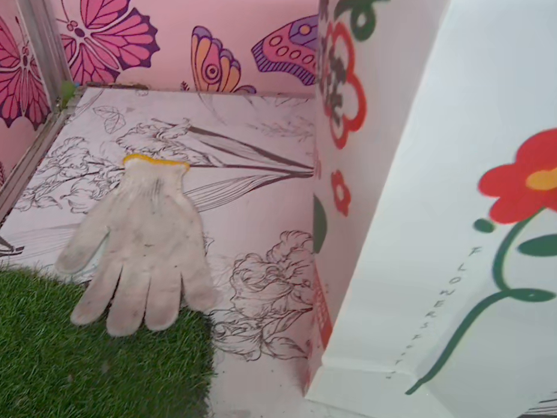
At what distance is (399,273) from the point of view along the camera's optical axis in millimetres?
207

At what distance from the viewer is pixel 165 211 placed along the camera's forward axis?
1.321 feet

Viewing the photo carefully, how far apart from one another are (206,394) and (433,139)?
22.9cm

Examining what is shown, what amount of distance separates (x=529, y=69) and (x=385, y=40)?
0.040 metres

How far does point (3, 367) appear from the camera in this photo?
273 millimetres

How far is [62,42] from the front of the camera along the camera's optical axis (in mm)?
547

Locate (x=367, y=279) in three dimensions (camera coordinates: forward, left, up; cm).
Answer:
(21.2, -3.9, -3.2)

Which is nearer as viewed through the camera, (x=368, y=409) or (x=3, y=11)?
(x=368, y=409)

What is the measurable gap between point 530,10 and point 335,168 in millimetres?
91

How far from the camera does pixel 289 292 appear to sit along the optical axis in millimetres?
369

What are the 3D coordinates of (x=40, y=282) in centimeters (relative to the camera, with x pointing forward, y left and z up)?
(32.7, 21.7, -6.3)

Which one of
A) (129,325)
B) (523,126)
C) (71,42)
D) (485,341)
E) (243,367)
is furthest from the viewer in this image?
(71,42)

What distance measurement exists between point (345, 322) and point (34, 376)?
0.233 m

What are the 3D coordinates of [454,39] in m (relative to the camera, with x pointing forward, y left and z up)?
(0.137, -0.047, 0.045)

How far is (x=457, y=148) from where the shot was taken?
162mm

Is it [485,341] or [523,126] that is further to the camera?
[485,341]

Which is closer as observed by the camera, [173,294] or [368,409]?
[368,409]

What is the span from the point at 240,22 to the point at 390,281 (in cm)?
42.9

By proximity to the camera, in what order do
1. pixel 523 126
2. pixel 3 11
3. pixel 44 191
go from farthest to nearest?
pixel 3 11 > pixel 44 191 > pixel 523 126

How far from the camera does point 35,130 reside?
0.544 m

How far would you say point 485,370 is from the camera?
0.251 metres

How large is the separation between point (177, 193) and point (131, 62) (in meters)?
0.263

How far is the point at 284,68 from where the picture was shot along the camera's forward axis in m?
0.580
